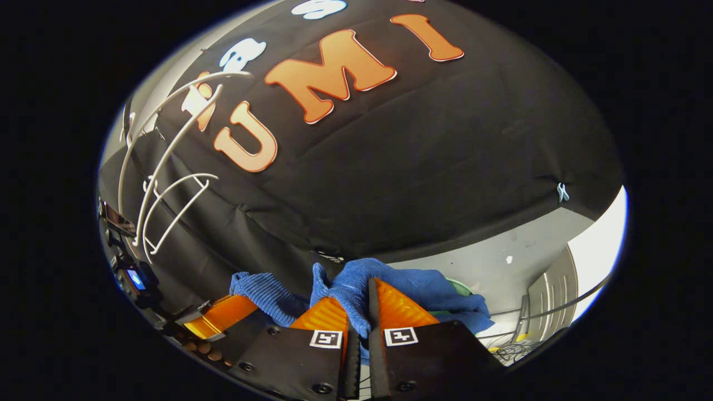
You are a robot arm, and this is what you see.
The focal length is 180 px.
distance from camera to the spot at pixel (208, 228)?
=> 74.3 cm
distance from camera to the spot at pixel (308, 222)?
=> 95.3 cm
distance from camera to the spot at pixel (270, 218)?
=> 88.0 cm
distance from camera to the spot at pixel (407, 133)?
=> 58.6 cm
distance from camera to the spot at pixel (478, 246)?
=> 97.9 cm
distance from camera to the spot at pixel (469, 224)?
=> 89.2 cm
